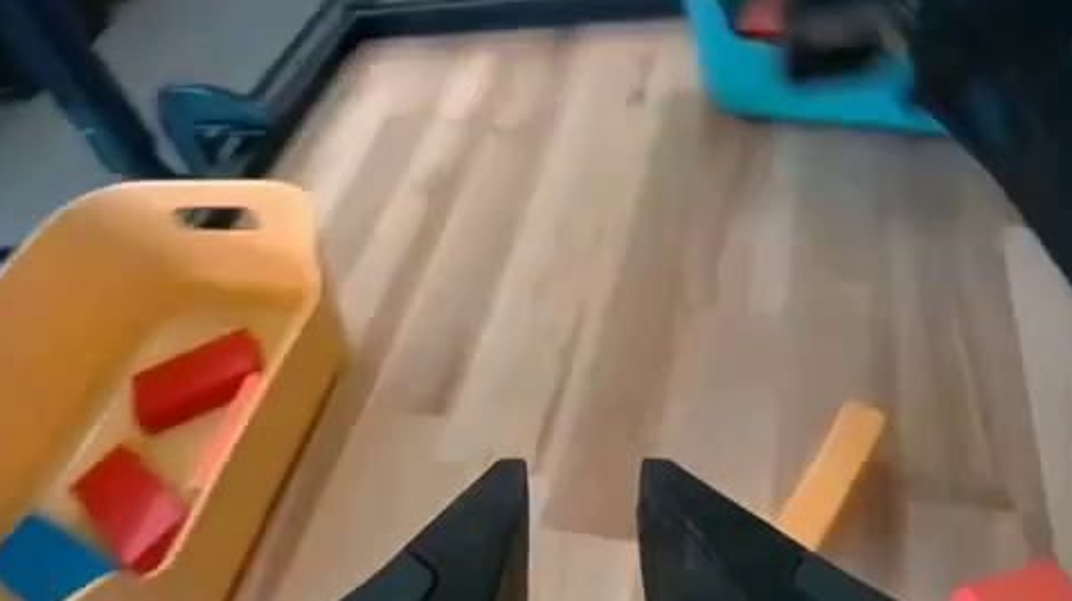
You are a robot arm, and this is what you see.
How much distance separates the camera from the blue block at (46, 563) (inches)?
12 inches.
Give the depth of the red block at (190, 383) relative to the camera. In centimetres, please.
34 centimetres.
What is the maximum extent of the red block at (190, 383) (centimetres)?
6 centimetres.
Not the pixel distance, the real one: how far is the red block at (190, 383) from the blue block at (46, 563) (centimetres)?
9 centimetres.
